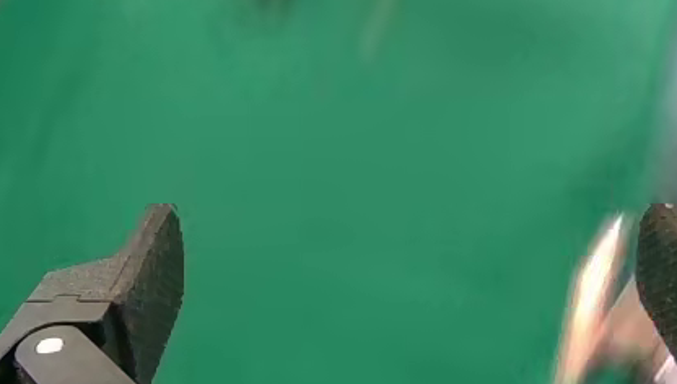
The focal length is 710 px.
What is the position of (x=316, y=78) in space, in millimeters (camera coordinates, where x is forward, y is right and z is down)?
(351, -10, -56)

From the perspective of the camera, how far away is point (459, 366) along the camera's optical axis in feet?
1.06

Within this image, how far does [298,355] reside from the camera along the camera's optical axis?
32.8 centimetres

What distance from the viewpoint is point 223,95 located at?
0.35 m

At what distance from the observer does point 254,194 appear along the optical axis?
1.123 feet

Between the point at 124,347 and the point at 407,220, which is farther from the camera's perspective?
the point at 407,220

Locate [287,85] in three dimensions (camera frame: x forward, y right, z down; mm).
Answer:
(351, -25, -53)

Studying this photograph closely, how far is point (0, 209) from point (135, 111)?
0.260 ft

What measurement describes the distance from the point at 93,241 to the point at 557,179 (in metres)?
0.22

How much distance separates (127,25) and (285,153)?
10.5 cm

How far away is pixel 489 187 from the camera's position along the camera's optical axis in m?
0.34

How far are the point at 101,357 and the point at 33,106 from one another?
0.934ft

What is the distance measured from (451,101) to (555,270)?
95 mm

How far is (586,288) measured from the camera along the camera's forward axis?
326mm

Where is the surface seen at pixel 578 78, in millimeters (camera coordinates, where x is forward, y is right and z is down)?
(344, 119, -56)

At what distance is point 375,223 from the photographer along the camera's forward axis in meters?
0.34

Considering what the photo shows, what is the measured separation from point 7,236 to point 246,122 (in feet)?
0.41

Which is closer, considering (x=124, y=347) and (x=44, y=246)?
(x=124, y=347)

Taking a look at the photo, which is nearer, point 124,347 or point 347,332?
point 124,347

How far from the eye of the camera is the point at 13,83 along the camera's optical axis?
35.6 cm

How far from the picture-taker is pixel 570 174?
0.34 metres
